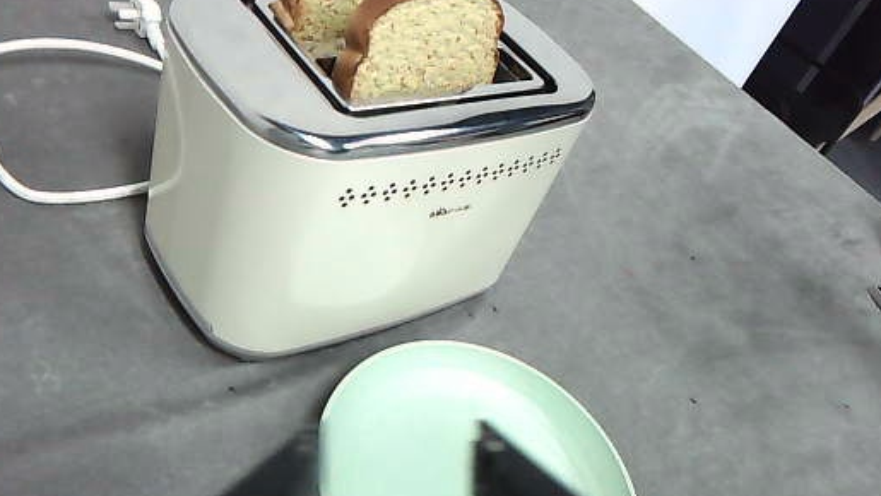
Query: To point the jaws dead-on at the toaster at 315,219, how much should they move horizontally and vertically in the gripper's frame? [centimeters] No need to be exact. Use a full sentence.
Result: The sideways and vertical offset from the gripper's axis to the toaster at 315,219 is 4 centimeters to the left and 3 centimeters down.
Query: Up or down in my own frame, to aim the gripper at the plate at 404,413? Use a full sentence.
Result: In gripper coordinates, pointing straight at the plate at 404,413 requires the gripper to move down.
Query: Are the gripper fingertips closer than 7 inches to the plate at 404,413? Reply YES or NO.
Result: NO.
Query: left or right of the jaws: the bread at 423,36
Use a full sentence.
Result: To reach the bread at 423,36, the hand has to go right.
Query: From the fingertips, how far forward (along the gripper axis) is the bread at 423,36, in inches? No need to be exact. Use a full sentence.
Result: Depth-wise, along the approach, the bread at 423,36 lies in front of the fingers by 13 inches.
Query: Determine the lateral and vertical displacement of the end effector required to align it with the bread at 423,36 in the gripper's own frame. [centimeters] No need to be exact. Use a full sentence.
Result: Aligning the claw with the bread at 423,36 in the gripper's frame takes 1 centimeter to the right and 5 centimeters up.
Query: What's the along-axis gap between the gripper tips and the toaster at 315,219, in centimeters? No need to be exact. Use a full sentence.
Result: Along the tool axis, the toaster at 315,219 sits beyond the tool tip by 27 centimeters.
